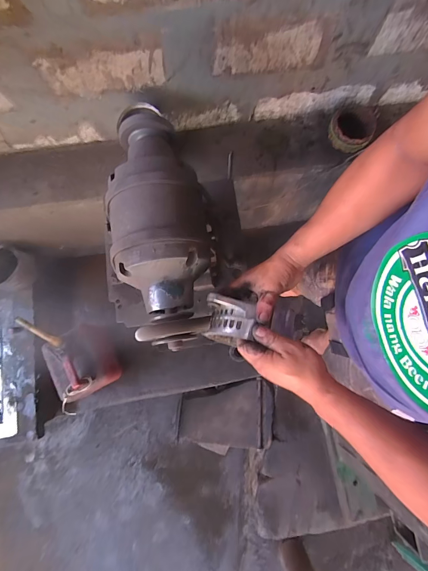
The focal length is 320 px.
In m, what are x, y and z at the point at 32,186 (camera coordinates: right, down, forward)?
(-0.576, -0.316, 1.000)

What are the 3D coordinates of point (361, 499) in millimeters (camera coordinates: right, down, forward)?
(578, 833, 1262)

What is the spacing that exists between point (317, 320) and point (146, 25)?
128.7cm

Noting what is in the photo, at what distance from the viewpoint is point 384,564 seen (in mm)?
1862

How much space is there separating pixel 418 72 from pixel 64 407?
1721 millimetres

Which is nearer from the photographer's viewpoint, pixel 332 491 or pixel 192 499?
pixel 332 491

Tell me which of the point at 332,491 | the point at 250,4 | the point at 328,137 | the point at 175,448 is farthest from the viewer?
the point at 175,448

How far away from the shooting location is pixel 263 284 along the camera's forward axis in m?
0.513

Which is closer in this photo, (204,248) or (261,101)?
(204,248)

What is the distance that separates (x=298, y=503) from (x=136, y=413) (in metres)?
1.291

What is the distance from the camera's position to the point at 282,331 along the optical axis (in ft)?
1.701

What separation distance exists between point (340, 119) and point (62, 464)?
259.8cm

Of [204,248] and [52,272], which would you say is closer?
[204,248]

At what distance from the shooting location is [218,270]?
70.5cm

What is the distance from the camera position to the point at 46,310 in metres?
1.392

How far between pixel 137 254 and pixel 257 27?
680mm

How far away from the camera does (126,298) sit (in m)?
0.689

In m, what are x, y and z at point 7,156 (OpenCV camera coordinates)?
(-0.663, -0.415, 1.007)

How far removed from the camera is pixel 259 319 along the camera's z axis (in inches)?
19.24

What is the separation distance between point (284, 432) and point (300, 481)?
19.5 centimetres

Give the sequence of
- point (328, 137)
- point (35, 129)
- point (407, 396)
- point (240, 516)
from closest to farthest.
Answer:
point (407, 396) → point (35, 129) → point (328, 137) → point (240, 516)

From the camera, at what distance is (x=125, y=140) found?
57.1 centimetres

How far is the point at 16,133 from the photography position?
921 millimetres
